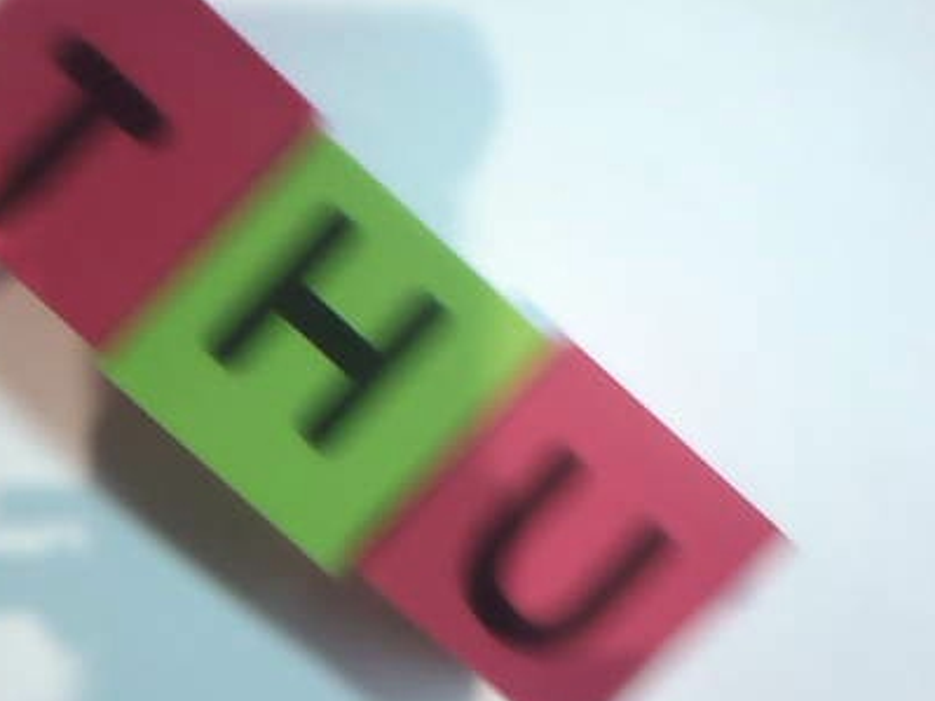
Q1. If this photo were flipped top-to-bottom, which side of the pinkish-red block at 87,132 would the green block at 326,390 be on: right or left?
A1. right

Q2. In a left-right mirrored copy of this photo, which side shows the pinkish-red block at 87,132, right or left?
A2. right

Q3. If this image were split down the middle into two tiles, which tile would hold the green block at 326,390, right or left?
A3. left

